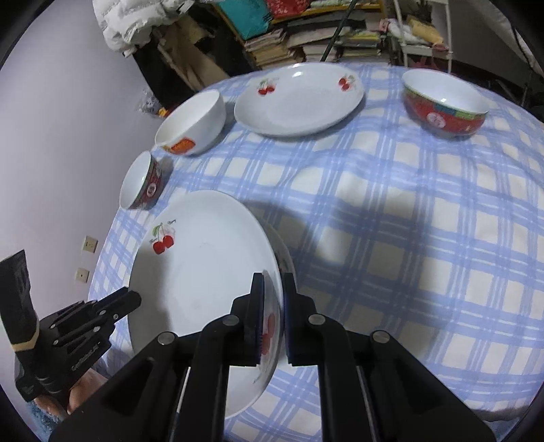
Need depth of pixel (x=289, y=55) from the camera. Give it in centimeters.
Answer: It's 73.9 centimeters away.
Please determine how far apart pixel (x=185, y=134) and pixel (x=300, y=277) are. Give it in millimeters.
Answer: The distance is about 242 millimeters.
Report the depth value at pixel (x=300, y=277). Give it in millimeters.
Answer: Looks like 188 millimeters.
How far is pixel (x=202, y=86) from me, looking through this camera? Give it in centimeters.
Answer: About 91.6 centimeters from the camera.
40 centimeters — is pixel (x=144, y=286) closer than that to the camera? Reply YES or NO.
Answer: YES
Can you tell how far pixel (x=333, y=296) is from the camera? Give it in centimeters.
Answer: Approximately 17.0 centimeters.
